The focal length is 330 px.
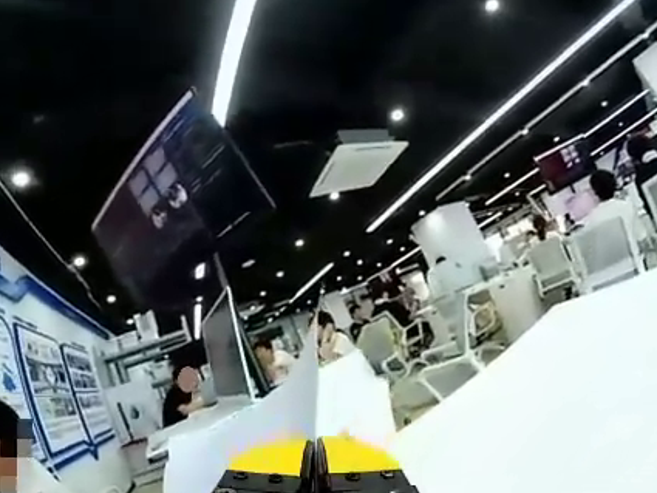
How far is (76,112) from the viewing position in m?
1.709

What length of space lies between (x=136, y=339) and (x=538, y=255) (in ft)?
17.690

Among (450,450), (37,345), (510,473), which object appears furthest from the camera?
(37,345)

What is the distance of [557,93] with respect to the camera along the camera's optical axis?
376.4cm

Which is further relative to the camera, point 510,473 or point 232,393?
point 232,393

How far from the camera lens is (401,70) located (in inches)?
111.07

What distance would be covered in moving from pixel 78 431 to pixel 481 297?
15.257 feet

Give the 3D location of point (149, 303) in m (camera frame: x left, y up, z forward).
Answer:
(0.547, -0.161, 0.876)

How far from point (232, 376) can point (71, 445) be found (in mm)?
2622

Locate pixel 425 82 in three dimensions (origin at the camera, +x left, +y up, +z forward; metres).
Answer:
(-1.049, 1.797, 3.097)

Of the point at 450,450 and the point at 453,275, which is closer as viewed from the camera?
the point at 450,450

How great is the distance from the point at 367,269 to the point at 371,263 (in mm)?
124

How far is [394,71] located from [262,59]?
1325mm

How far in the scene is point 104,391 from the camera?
10.683 feet

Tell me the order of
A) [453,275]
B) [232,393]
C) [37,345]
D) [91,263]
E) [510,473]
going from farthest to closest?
[453,275] → [91,263] → [37,345] → [232,393] → [510,473]

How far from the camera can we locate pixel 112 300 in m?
4.451

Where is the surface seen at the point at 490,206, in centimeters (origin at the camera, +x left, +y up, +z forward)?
(-294.5, 80.9, 540.1)

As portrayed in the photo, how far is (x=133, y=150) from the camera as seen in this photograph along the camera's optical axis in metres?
2.381

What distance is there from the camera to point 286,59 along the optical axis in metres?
2.292

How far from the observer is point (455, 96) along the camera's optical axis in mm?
3454

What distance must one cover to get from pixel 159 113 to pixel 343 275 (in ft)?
11.928

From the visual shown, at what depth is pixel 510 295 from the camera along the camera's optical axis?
3.103m

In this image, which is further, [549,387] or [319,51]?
[319,51]
